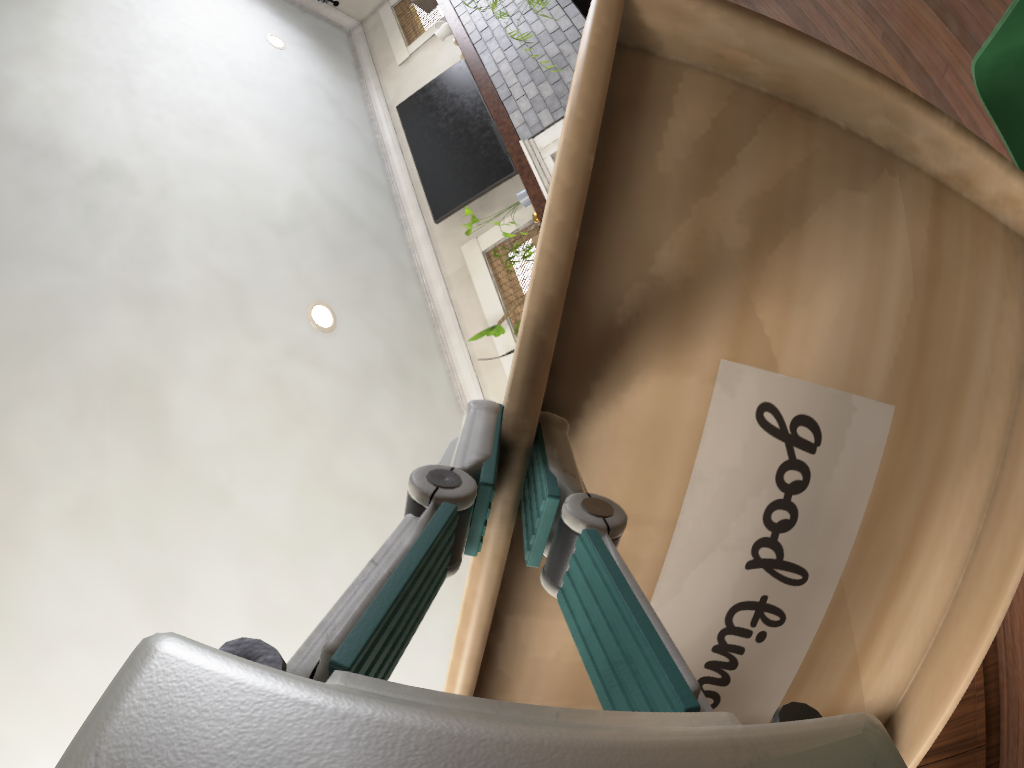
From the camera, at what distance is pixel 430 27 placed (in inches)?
142.79

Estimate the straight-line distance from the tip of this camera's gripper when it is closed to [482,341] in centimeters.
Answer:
322.8

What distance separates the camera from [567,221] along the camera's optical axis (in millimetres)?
146

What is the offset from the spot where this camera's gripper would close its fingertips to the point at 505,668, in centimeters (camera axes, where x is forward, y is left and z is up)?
(3.8, 0.3, -10.3)

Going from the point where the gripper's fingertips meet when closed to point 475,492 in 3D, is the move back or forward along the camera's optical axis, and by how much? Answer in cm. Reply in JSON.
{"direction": "back", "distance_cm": 4.9}

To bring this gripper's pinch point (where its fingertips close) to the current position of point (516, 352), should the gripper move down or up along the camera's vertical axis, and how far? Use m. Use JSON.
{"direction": "up", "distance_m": 0.035}

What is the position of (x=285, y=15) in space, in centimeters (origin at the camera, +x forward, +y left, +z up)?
(338.5, 196.4, 319.5)

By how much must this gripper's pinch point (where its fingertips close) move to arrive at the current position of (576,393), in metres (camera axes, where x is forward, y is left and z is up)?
(0.023, -0.025, 0.021)

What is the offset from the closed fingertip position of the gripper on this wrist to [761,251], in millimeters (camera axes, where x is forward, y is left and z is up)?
(17, -101, 78)

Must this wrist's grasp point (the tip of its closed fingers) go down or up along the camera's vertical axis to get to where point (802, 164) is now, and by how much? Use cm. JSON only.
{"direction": "up", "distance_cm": 11.8}

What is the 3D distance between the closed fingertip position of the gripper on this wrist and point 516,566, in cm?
5.9

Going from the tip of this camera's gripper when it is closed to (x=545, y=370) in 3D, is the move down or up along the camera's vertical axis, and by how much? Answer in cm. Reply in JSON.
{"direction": "up", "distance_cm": 2.9}

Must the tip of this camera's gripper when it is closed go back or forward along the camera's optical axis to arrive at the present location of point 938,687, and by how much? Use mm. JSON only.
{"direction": "forward", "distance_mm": 26}

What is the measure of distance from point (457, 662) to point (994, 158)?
31.1cm

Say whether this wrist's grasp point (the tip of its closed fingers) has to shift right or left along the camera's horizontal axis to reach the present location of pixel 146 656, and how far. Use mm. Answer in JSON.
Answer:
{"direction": "left", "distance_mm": 38}

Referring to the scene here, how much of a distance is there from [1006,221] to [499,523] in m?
0.312

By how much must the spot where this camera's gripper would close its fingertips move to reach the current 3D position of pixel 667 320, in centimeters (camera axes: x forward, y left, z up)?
(2.0, -6.0, 4.9)

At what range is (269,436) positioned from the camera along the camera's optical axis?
6.976 ft

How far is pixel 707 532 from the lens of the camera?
202mm

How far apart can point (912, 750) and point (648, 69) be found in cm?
40.3
